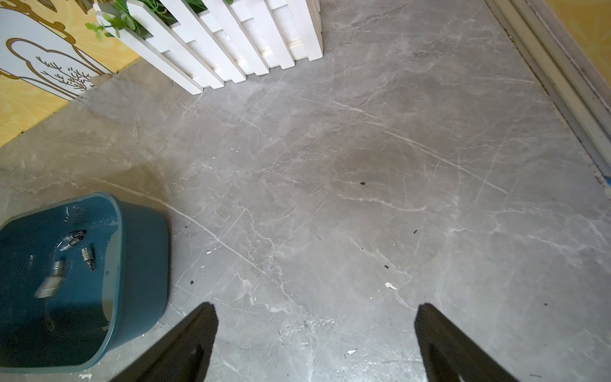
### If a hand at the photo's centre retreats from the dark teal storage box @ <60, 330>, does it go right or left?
Right.

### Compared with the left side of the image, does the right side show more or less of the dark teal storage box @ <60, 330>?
Less.

